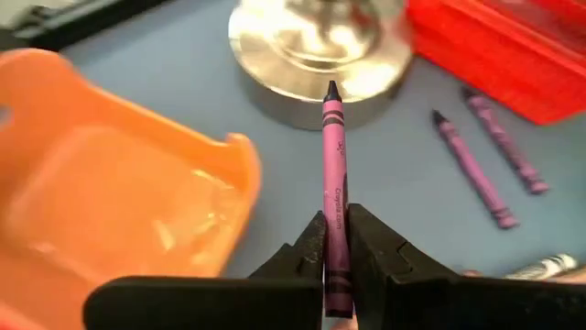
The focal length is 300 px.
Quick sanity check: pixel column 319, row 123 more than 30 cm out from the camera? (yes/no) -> no
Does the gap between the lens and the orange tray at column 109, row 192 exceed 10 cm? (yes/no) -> yes
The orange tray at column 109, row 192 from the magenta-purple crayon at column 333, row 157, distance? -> 15.3 cm
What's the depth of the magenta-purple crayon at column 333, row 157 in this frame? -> 10.7 cm
